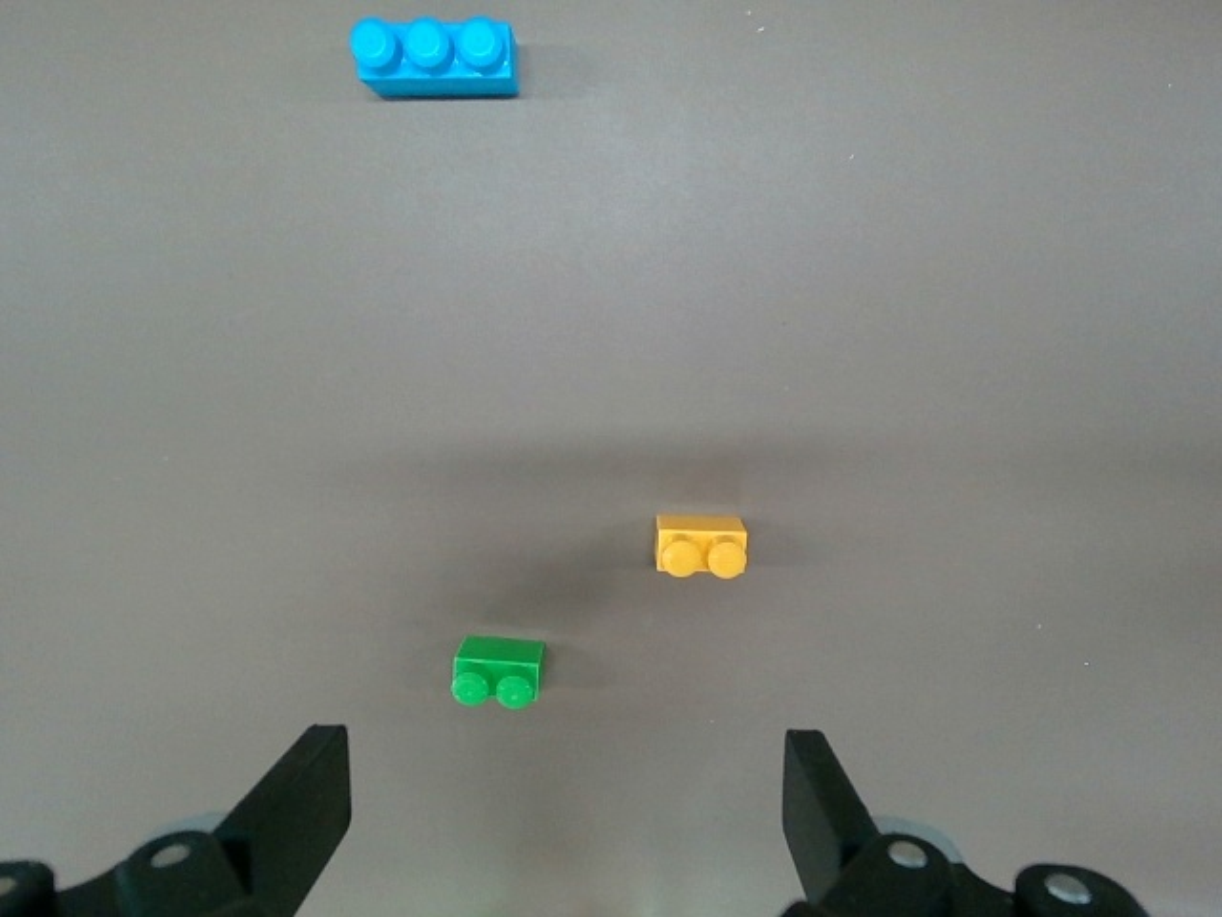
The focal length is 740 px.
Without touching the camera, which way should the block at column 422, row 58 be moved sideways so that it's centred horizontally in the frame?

right

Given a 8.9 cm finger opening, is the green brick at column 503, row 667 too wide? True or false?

false

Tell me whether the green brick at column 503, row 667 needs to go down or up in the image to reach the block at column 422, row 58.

up

